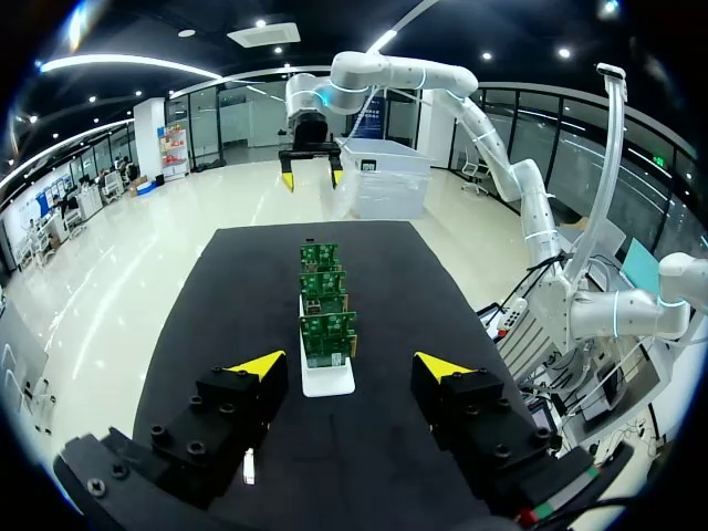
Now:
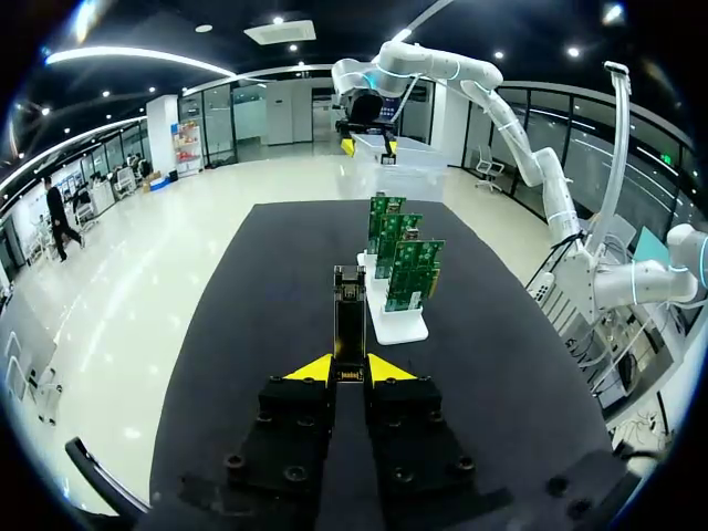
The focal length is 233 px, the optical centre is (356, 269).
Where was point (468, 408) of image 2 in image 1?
[384, 465]
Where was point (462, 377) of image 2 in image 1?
[384, 434]
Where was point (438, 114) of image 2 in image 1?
[425, 115]
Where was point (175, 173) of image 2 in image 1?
[161, 177]
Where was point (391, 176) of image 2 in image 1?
[370, 182]
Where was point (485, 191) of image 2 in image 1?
[471, 194]
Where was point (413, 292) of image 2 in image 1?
[332, 353]
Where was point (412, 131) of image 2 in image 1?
[398, 132]
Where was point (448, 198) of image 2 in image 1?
[432, 202]
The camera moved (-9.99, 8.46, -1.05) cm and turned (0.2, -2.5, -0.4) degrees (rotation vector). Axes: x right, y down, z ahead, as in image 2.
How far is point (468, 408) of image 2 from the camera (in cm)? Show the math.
Same point in image 1: (384, 465)
Lens distortion: too large to triangulate
Depth by eye ~ 23.9 cm
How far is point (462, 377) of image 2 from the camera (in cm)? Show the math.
Same point in image 1: (384, 434)
Lens distortion: too large to triangulate
Depth by eye ~ 27.9 cm
